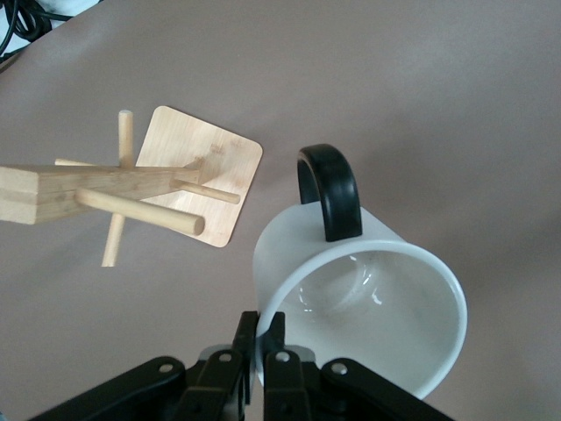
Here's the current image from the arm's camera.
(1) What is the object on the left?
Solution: It is a wooden stand with pegs and a square base.
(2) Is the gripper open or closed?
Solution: Nearly closed, on the mug's rim
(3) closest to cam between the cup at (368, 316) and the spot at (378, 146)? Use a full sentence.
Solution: From the camera's viewpoint, the closer of the cup at (368, 316) and the spot at (378, 146) is the cup at (368, 316).
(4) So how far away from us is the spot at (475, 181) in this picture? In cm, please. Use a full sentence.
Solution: The distance from the camera to the spot at (475, 181) is 49.8 centimeters.
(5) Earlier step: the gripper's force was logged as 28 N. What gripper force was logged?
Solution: The logged gripper force was 28 N.
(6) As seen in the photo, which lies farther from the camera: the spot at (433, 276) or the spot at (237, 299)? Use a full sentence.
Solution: Of the spot at (433, 276) and the spot at (237, 299), the camera is farther from the spot at (237, 299).
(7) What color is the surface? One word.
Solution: Gray
